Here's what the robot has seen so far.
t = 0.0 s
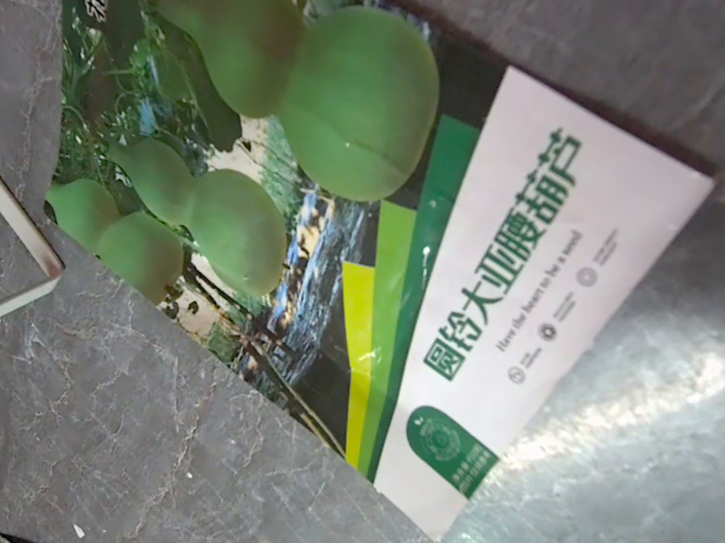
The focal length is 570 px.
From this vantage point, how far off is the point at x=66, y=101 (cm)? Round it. 19
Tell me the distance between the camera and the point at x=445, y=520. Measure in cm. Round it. 16
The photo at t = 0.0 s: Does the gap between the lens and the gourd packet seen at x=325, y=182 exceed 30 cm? no
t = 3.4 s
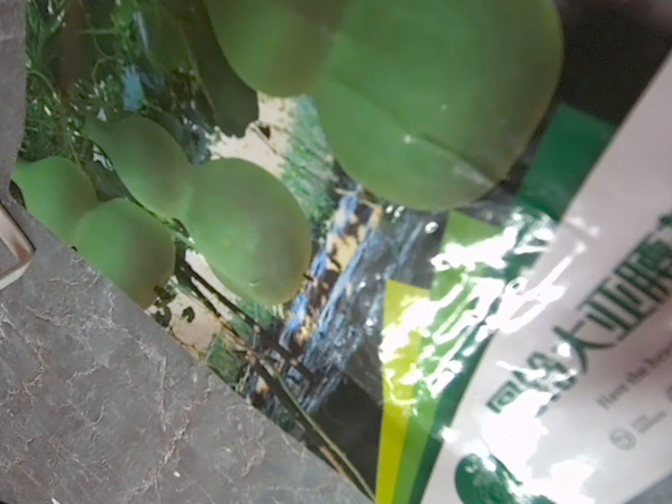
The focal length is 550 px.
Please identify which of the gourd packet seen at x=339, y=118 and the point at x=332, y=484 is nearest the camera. gourd packet seen at x=339, y=118
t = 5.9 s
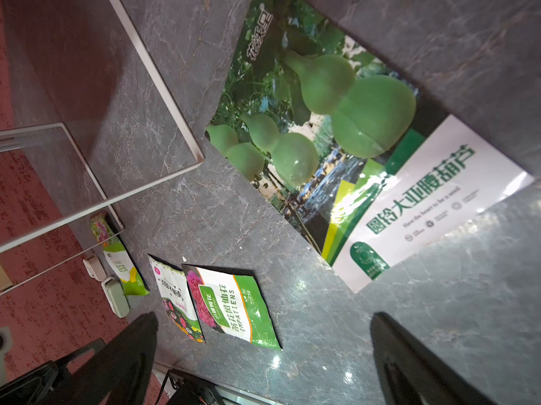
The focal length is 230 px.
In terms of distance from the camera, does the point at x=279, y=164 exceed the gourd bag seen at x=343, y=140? yes
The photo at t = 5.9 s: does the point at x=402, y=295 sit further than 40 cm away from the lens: no
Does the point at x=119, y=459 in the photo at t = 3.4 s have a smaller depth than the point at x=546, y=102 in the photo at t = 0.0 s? no
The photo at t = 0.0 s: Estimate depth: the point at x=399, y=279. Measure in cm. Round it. 15
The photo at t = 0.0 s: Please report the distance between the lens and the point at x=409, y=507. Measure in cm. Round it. 17
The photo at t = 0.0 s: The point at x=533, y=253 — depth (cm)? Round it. 14
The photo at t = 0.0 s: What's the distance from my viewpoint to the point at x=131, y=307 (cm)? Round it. 22
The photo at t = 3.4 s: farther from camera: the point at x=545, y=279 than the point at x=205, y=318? no
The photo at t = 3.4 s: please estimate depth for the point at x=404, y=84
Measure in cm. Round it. 10
